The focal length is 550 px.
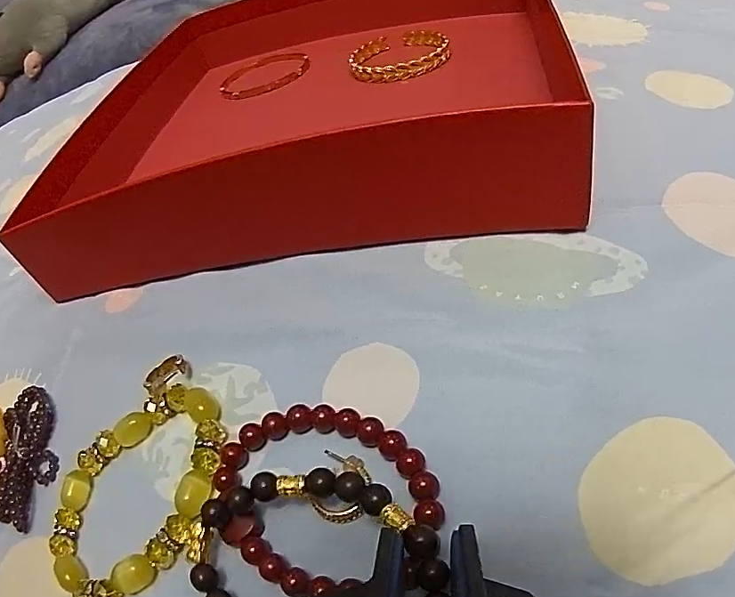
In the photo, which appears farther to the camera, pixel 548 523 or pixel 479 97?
pixel 479 97

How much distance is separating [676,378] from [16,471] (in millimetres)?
230

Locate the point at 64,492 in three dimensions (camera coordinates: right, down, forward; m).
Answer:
(-0.106, 0.060, 0.160)

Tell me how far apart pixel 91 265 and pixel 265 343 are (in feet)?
0.318

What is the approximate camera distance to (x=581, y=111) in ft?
0.481

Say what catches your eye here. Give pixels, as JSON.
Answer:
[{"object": "brown-and-gold bead bracelet", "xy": [285, 544]}, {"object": "gold chain-pattern bangle", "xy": [400, 56]}, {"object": "dark red bead bracelet", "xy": [346, 491]}, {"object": "thin gold bangle", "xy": [264, 74]}]

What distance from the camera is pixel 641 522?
11.3cm

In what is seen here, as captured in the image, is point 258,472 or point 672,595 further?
point 258,472

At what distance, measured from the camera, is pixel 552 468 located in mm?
130

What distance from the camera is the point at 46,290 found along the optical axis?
233 mm

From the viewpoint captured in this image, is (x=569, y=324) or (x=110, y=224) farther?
(x=110, y=224)

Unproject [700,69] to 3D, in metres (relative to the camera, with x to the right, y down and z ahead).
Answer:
(0.177, -0.139, 0.250)

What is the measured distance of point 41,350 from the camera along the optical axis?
8.83 inches

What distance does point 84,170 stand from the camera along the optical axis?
10.50 inches

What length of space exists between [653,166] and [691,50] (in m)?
0.144

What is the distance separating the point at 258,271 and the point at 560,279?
110 mm

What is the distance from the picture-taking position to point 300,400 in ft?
0.541

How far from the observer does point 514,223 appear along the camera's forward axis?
184 millimetres
